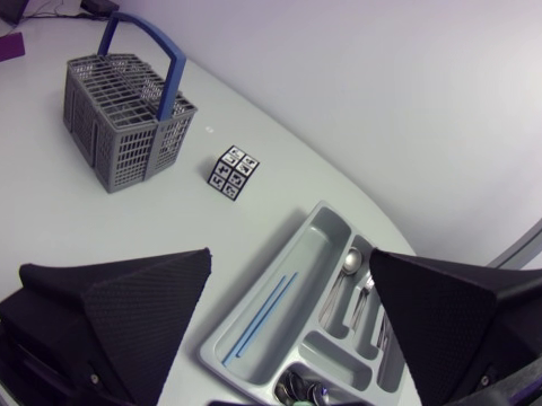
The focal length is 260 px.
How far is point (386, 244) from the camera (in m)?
0.631
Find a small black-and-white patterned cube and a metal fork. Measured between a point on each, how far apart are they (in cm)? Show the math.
Small black-and-white patterned cube: at (234, 168), depth ≈ 41.0 cm
Metal fork: at (363, 297), depth ≈ 43.5 cm
Gap across the image ≈ 32.4 cm
Depth gap = 43.5 − 41.0 = 2.5 cm
Distance = √(gap across the image² + depth gap²) = √(32.4² + 2.5²) = 32.5 cm
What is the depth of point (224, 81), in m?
0.788
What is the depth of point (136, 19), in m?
0.244
